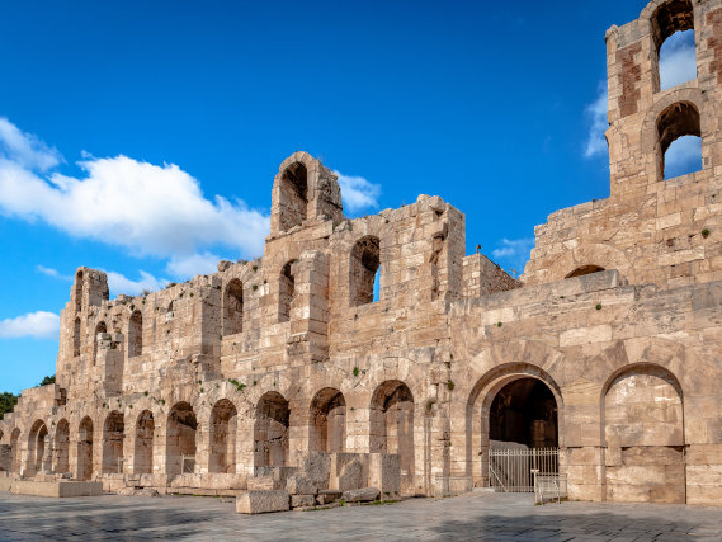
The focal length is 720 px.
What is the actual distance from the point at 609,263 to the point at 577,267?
0.98 m

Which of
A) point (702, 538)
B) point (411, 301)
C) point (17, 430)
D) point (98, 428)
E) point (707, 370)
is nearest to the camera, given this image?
point (702, 538)

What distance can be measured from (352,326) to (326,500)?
25.9 ft

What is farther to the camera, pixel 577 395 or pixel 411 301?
pixel 411 301

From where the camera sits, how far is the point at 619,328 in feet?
47.2

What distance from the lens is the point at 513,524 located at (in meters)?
10.6

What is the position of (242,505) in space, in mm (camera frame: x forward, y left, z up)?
(13275, 2189, -4354)

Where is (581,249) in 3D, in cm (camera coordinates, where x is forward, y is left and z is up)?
(1994, -616, 60)

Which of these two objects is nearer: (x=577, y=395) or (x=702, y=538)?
(x=702, y=538)

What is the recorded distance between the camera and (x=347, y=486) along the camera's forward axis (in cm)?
1513

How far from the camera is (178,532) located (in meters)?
10.6

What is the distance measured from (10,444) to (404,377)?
27.0 meters

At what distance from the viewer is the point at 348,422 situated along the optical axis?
1913 cm

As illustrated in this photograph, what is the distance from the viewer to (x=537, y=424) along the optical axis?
2001 centimetres

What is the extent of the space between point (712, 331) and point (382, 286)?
32.3 feet

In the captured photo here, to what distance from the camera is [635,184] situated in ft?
63.7

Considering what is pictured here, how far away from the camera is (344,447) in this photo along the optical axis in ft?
65.5

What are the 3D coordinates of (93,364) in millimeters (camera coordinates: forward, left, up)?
(32147, 12014, -4214)

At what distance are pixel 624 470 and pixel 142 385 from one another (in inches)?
808

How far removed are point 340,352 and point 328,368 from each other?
181 centimetres

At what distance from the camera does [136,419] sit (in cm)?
2677

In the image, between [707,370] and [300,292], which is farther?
[300,292]

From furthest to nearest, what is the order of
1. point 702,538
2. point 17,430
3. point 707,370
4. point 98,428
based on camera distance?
point 17,430
point 98,428
point 707,370
point 702,538
